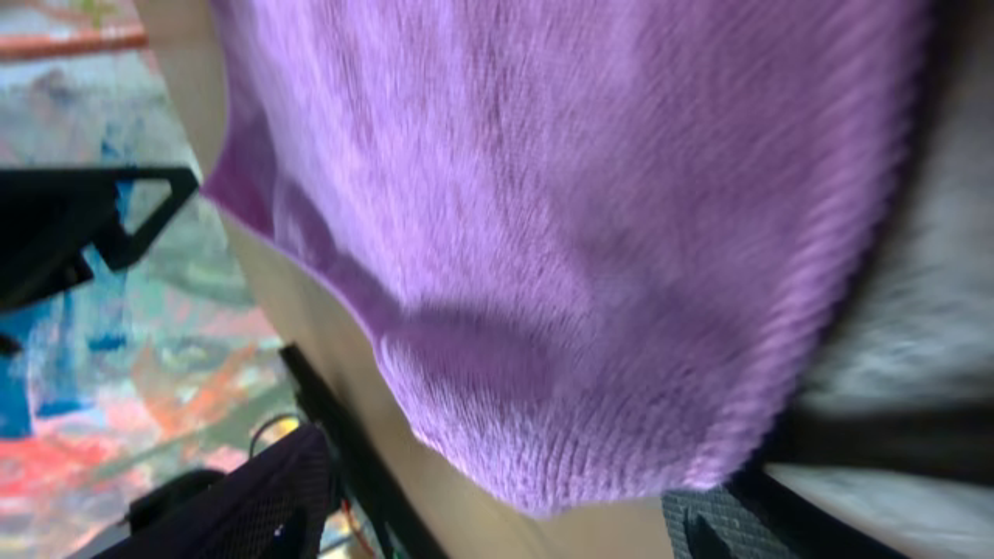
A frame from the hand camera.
[request] how far sideways is the soft orchid-purple microfibre cloth at pixel (570, 179) from the tool tip
Measure in cm.
[reply] 1.4 cm right to line up with the soft orchid-purple microfibre cloth at pixel (570, 179).
[request] Estimate the distance between the camera and the soft orchid-purple microfibre cloth at pixel (570, 179). Measure in cm.
[reply] About 8.7 cm.
[request] Operator here: in the gripper camera, should I jog up or down to aim at the soft orchid-purple microfibre cloth at pixel (570, 179)?
[reply] Up, as the camera sees it.
